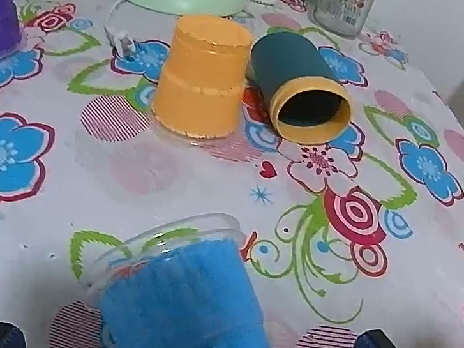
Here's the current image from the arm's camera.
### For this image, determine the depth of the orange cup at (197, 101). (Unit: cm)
about 25.7 centimetres

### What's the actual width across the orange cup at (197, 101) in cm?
about 5.9 centimetres

